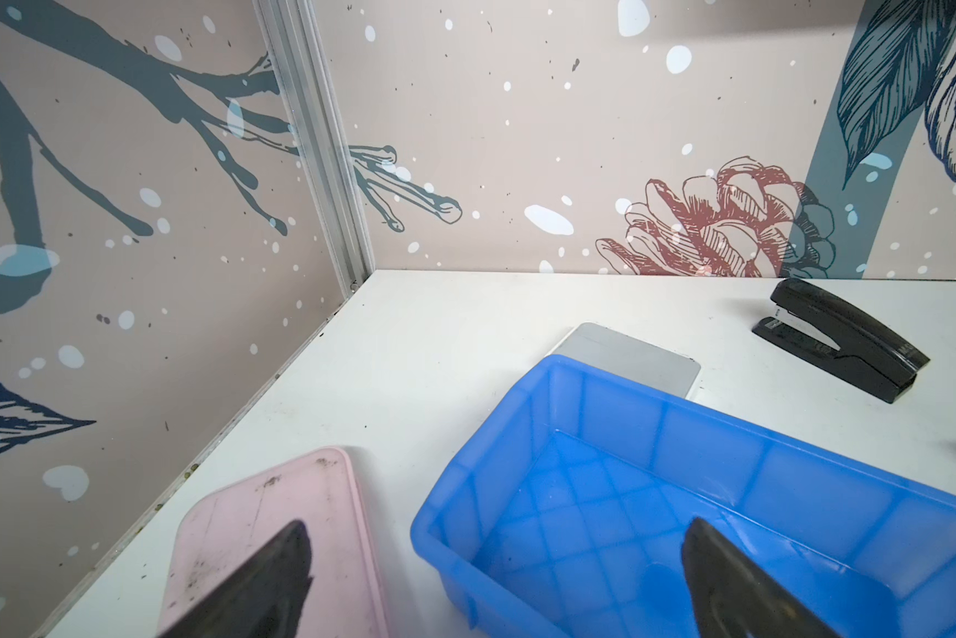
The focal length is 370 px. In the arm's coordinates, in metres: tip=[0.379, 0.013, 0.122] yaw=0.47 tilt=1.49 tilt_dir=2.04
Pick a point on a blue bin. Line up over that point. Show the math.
Blue bin: at (567, 499)
Where the gripper would land: (501, 633)
Error right in the image ~ 0.039 m
Error up in the image ~ 0.080 m
Image right, in the arm's axes = (cos(yaw), sin(yaw)) = (cos(0.47), sin(0.47)) = (0.892, 0.453)
Image up, in the arm's axes = (-sin(yaw), cos(yaw)) = (-0.453, 0.892)
Move = error right * image right + error up * image up = 0.039 * (0.892, 0.453) + 0.080 * (-0.453, 0.892) = (-0.001, 0.089) m
Target = tip + move = (0.379, 0.013) + (-0.001, 0.089) = (0.378, 0.102) m
Distance to move = sqrt((-0.001)**2 + 0.089**2) = 0.089 m
Lined up to begin with (within 0.02 m)? 0.089 >= 0.02, so no
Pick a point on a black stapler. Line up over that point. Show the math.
Black stapler: at (871, 359)
Where the gripper would land: (501, 633)
Error right in the image ~ 0.270 m
Error up in the image ~ 0.158 m
Image right, in the arm's axes = (cos(yaw), sin(yaw)) = (cos(0.47), sin(0.47)) = (0.892, 0.453)
Image up, in the arm's axes = (-sin(yaw), cos(yaw)) = (-0.453, 0.892)
Move = error right * image right + error up * image up = 0.270 * (0.892, 0.453) + 0.158 * (-0.453, 0.892) = (0.169, 0.263) m
Target = tip + move = (0.379, 0.013) + (0.169, 0.263) = (0.548, 0.276) m
Distance to move = sqrt(0.169**2 + 0.263**2) = 0.313 m
Lined up to begin with (within 0.02 m)? 0.313 >= 0.02, so no
